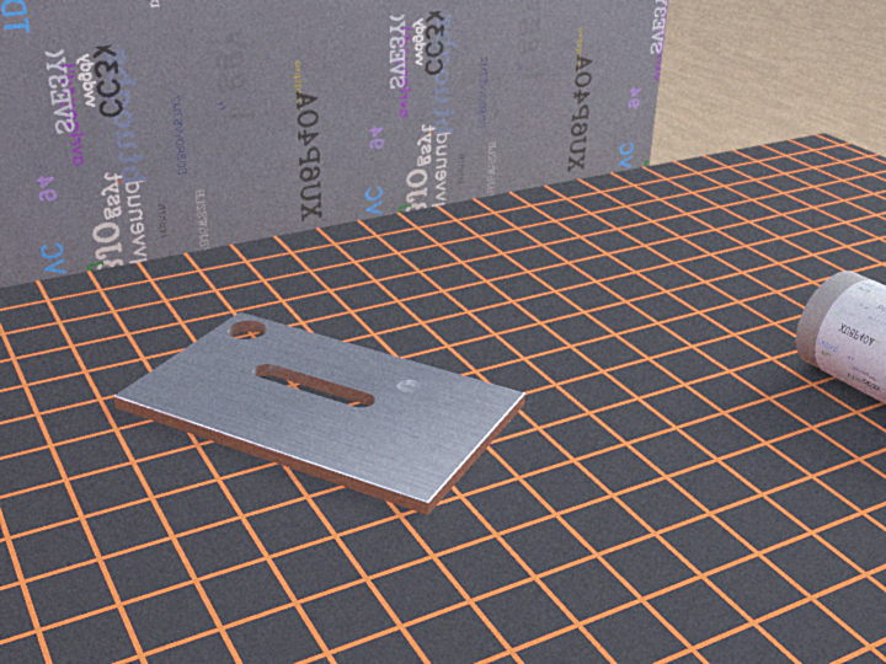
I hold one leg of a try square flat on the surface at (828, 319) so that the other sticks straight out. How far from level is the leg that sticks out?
28°
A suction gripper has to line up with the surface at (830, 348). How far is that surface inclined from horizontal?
88°
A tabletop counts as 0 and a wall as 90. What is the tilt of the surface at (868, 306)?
30°
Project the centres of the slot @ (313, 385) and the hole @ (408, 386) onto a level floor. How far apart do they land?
6 cm
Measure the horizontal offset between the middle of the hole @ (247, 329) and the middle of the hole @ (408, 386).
12 cm
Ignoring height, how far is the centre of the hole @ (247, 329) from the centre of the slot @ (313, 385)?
8 cm
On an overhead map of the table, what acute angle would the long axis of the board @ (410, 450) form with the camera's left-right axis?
28°
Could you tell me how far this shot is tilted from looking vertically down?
61°
